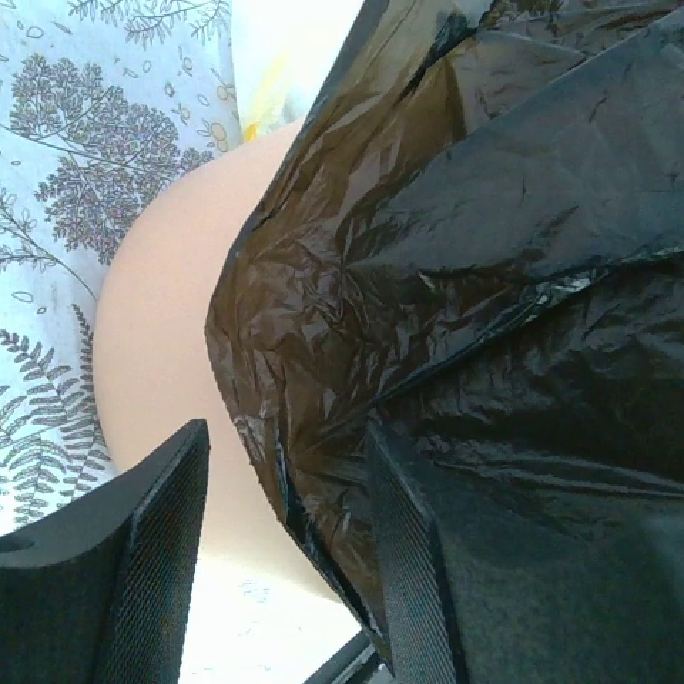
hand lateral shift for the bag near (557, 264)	right by 5 cm
